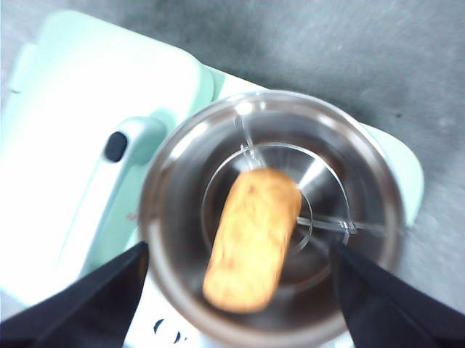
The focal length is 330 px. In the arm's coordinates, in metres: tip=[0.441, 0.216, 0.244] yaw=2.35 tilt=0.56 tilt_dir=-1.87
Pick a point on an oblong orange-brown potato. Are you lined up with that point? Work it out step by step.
Oblong orange-brown potato: pixel (252, 238)
Going straight down, the gripper lands at: (273, 238)
Gap right in the picture ≈ -0.013 m
Gap up in the picture ≈ 0.000 m
Picture right, in the arm's axes = (cos(yaw), sin(yaw)) = (cos(2.35), sin(2.35)) = (-0.703, 0.711)
Picture up, in the arm's axes = (-sin(yaw), cos(yaw)) = (-0.711, -0.703)
Move = gap right × picture right + gap up × picture up = -0.013 × (-0.703, 0.711) + 0.000 × (-0.711, -0.703) = (0.009, -0.009) m
Target = tip + move = (0.441, 0.216) + (0.009, -0.009) = (0.450, 0.207) m
Distance to move = √(0.009² + (-0.009)²) = 0.013 m
Lined up (within 0.02 m)? 0.013 < 0.02, so yes
